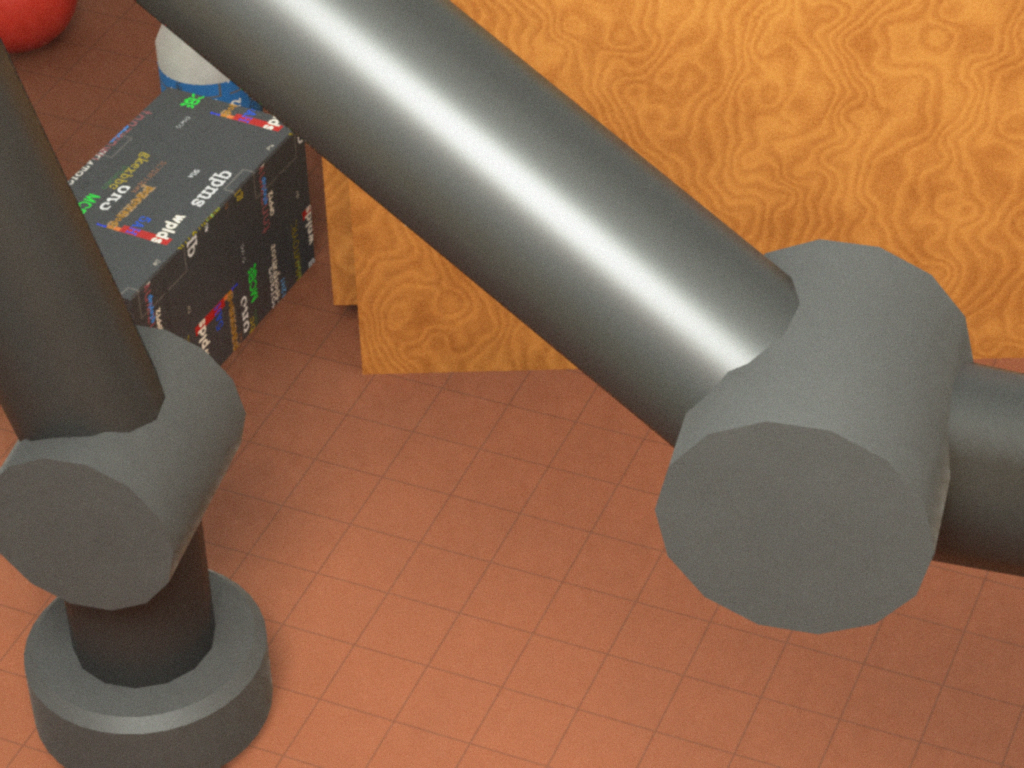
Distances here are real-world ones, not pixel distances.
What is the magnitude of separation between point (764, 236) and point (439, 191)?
17.04 inches

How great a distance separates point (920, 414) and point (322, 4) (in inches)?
6.64

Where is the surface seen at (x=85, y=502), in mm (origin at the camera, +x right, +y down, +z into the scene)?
(-133, 37, 830)

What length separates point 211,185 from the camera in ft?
3.472

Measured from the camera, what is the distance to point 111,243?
103.0 cm

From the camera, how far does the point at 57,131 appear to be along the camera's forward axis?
4.003ft

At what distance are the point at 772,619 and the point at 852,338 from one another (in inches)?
2.73

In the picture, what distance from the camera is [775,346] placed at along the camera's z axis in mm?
606

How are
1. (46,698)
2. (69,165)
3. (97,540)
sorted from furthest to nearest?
(69,165) → (46,698) → (97,540)

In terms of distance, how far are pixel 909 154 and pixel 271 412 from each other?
0.271 metres

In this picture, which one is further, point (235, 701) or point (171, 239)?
point (171, 239)

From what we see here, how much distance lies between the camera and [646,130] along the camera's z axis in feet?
3.299

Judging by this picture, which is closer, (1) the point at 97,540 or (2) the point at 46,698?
(1) the point at 97,540

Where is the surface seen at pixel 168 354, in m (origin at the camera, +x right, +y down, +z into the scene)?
(-0.112, -0.010, 0.864)

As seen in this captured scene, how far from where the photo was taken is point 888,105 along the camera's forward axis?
1000 mm

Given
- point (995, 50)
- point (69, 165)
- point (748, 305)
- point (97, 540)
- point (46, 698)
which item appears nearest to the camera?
point (748, 305)

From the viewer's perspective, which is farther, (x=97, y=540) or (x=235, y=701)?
(x=235, y=701)

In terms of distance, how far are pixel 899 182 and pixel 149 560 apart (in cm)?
34.8

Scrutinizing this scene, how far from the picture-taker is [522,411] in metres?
1.060

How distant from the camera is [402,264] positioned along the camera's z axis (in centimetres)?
104.4

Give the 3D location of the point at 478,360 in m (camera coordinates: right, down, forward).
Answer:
(-0.014, -0.010, 1.076)

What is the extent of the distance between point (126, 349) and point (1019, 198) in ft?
1.243

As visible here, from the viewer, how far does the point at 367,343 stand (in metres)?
1.069
